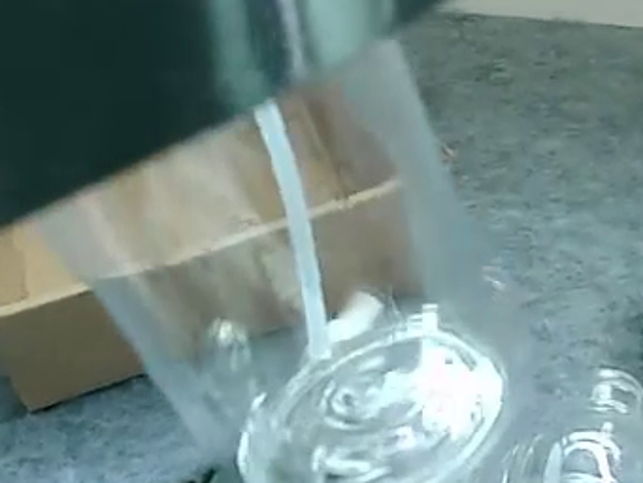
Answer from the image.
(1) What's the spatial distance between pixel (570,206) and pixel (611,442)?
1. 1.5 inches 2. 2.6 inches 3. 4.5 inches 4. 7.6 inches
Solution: 3. 4.5 inches
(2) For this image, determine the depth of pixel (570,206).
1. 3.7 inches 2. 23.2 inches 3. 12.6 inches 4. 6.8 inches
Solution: 3. 12.6 inches
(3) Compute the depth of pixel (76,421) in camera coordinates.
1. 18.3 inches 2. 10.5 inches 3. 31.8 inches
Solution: 2. 10.5 inches
